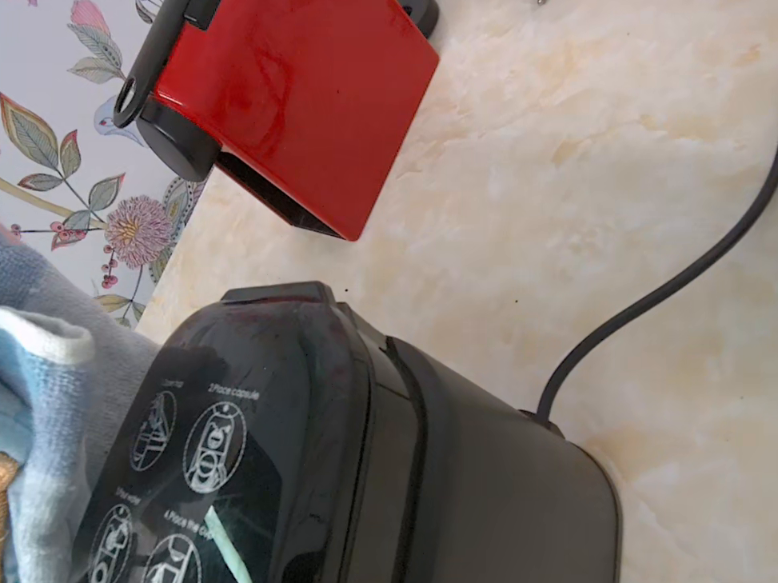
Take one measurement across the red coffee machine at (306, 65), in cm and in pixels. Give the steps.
Actual span ~ 21.4 cm
Edges: (164, 2), (414, 114)
Span in pixels = sqrt((414 - 164)**2 + (114 - 2)**2) = 274 px
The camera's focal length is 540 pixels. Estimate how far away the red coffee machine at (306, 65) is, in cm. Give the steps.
Distance from the camera = focal length * actual span / span in pixels = 540 * 21.4 / 274 = 42.2 cm
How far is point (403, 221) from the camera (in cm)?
46.0
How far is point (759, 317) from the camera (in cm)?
28.1
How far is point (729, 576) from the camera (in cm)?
25.8
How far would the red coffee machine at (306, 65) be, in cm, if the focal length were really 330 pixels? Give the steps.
Distance from the camera = focal length * actual span / span in pixels = 330 * 21.4 / 274 = 25.8 cm
